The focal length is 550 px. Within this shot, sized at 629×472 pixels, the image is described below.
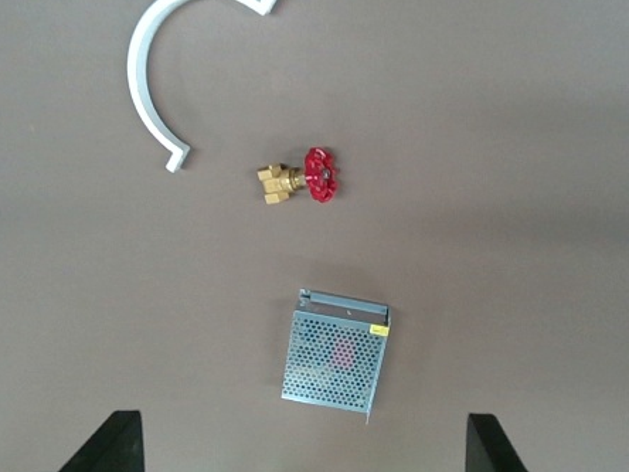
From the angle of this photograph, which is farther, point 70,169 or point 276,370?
point 276,370

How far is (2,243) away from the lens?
615mm

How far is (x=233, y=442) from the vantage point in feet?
2.208

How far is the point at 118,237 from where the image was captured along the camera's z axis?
598mm

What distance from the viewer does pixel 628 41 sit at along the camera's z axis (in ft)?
1.558

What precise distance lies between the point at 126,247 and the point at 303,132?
23.2 centimetres

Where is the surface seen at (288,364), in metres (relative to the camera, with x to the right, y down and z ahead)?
(-0.027, 0.136, 0.583)

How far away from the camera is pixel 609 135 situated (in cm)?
50.3

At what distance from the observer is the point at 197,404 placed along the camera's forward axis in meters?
0.659

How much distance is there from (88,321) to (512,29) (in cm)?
54.2

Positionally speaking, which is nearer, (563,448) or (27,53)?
(27,53)

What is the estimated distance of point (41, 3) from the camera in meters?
0.524

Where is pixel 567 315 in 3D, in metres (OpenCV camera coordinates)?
(0.268, 0.084, 0.568)

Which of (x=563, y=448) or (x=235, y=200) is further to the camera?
(x=563, y=448)

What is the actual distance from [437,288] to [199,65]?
0.327m

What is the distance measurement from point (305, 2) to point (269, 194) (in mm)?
180

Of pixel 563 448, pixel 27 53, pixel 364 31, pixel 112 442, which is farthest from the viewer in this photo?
pixel 563 448

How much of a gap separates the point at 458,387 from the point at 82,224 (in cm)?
44.9

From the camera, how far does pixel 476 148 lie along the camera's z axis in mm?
522

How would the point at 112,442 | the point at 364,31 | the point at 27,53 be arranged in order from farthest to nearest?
the point at 27,53, the point at 364,31, the point at 112,442

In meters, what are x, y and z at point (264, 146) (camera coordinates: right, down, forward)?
(-0.049, -0.088, 0.546)

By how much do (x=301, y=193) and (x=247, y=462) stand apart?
353 millimetres

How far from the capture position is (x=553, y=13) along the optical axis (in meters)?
0.475
